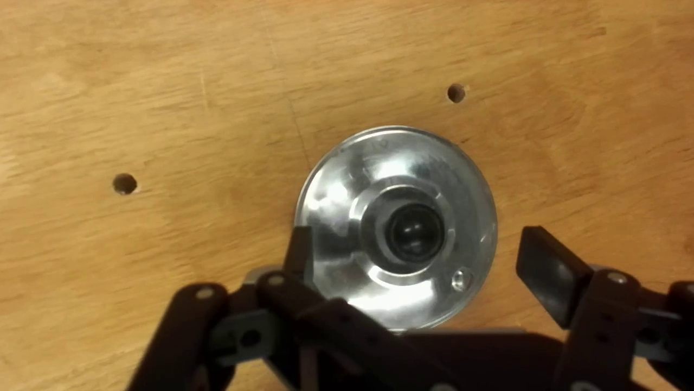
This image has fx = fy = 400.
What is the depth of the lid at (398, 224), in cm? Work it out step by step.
Real span ≈ 9.9 cm
Edge pixels: (308, 178), (488, 270)
Span in the image = √((488 - 308)² + (270 - 178)²) = 202 px
Distance = focal length × real span / span in the image = 400 × 9.9 / 202 = 19.6 cm
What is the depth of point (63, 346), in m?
0.172
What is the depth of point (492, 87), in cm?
20.1
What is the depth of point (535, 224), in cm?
20.2
